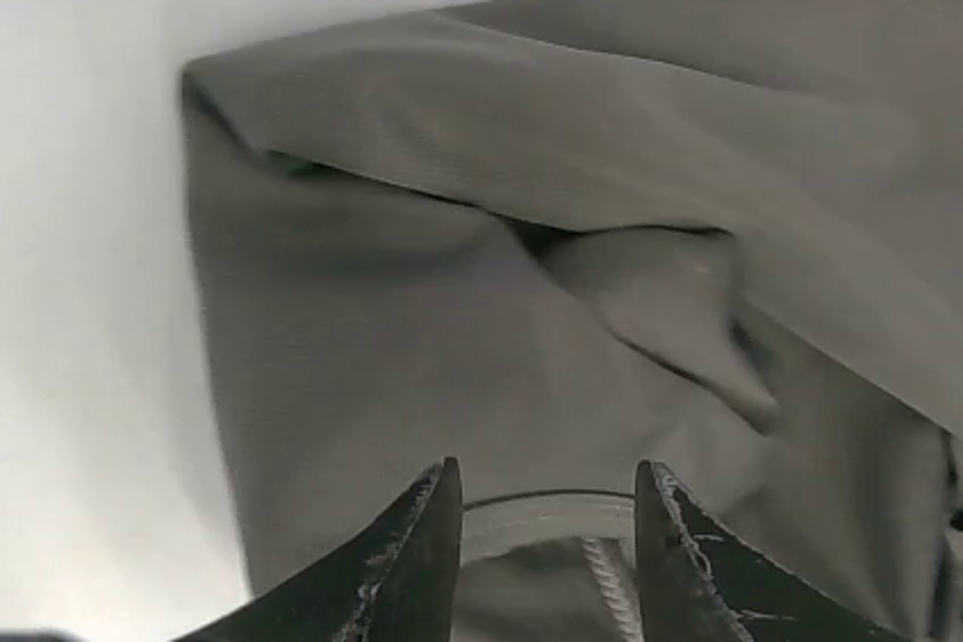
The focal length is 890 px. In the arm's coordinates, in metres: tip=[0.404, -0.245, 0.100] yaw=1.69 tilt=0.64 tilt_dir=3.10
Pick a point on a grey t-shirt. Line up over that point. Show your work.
Grey t-shirt: pixel (729, 233)
Going straight down, the gripper lands at: (523, 411)
Gap right in the image ~ 0.047 m
Gap up in the image ~ 0.035 m
Image right, in the arm's axes = (cos(yaw), sin(yaw)) = (cos(1.69), sin(1.69)) = (-0.119, 0.993)
Image up, in the arm's axes = (-sin(yaw), cos(yaw)) = (-0.993, -0.119)
Move = gap right * image right + gap up * image up = 0.047 * (-0.119, 0.993) + 0.035 * (-0.993, -0.119) = (-0.040, 0.043) m
Target = tip + move = (0.404, -0.245) + (-0.040, 0.043) = (0.364, -0.202) m
Distance to move = sqrt((-0.040)**2 + 0.043**2) = 0.059 m
Lined up already (within 0.02 m)? 0.059 >= 0.02, so no
